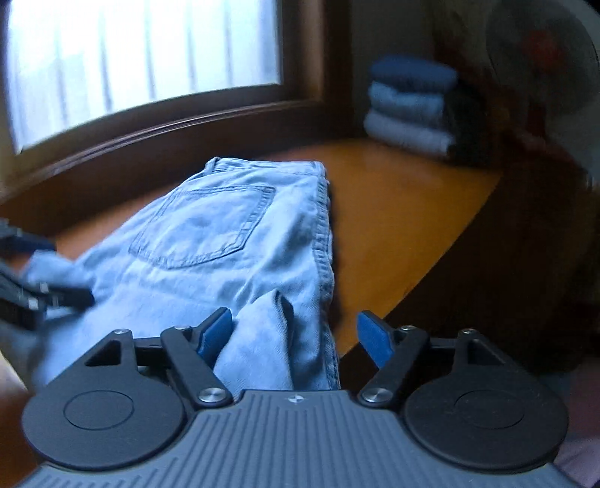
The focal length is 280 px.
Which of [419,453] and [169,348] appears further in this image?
[169,348]

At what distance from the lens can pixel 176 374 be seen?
66 mm

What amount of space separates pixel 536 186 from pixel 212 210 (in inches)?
30.03

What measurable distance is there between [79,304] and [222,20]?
659 millimetres

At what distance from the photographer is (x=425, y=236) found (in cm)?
25.5

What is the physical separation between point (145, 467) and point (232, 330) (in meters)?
0.088

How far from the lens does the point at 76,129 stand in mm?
374

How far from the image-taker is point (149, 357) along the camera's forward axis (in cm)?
7.8

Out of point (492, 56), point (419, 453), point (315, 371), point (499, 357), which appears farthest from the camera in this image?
point (492, 56)

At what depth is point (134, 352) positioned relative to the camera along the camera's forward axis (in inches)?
2.75

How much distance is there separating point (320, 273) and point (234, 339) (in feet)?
0.251

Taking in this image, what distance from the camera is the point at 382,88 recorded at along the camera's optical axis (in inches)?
21.77

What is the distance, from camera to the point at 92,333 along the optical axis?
0.130 metres

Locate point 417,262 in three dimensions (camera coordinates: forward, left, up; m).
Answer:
(0.221, -0.097, -0.009)

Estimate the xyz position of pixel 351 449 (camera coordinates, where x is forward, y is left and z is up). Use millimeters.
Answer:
(41, -9, -36)

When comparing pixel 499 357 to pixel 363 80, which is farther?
pixel 363 80

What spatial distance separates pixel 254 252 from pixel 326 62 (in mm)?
616

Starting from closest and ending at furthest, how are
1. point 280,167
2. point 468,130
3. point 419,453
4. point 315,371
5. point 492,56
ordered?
point 419,453 → point 315,371 → point 280,167 → point 468,130 → point 492,56

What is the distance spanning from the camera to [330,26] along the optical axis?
20.94 inches

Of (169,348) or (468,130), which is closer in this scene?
(169,348)

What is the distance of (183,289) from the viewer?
6.74 inches

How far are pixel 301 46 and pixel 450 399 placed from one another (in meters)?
0.796

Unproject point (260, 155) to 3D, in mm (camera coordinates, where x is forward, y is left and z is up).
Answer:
(556, 84, 198)
